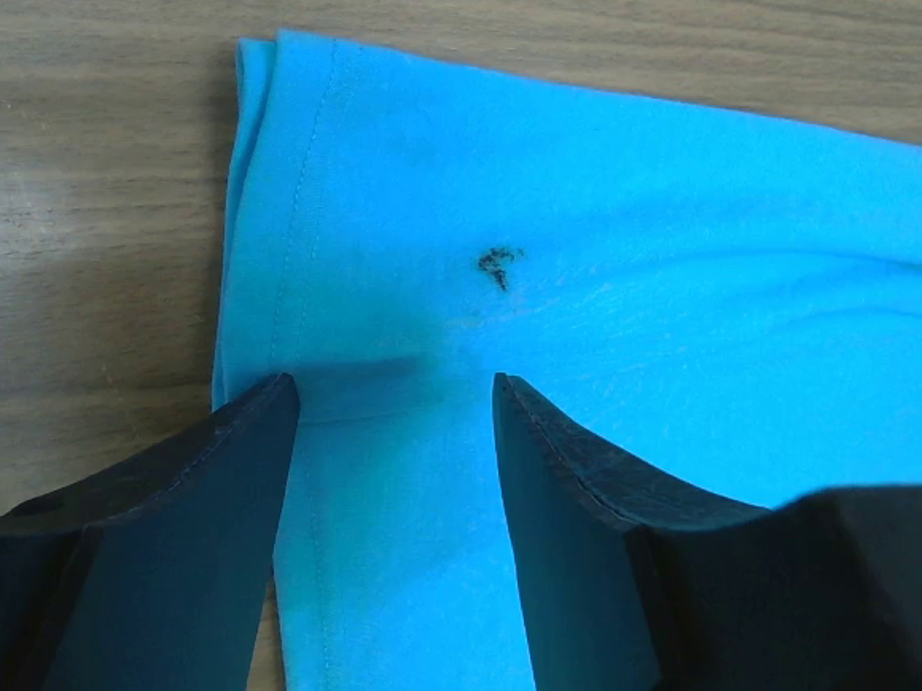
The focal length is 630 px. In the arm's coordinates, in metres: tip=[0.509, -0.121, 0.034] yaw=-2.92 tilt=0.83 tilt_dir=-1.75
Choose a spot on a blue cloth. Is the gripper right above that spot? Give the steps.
Blue cloth: pixel (693, 273)
Where the gripper would land: (374, 374)
Gap right in the picture ~ 0.104 m
Gap up in the picture ~ 0.023 m
Picture right, in the arm's axes = (cos(yaw), sin(yaw)) = (cos(-2.92), sin(-2.92)) = (-0.976, -0.220)
Picture up, in the arm's axes = (-sin(yaw), cos(yaw)) = (0.220, -0.976)
Move = gap right * picture right + gap up * picture up = 0.104 * (-0.976, -0.220) + 0.023 * (0.220, -0.976) = (-0.096, -0.045) m
Goal = tip + move = (0.509, -0.121) + (-0.096, -0.045) = (0.413, -0.166) m
Distance to move = sqrt((-0.096)**2 + (-0.045)**2) = 0.106 m
Lined up (within 0.02 m)? 0.106 >= 0.02, so no
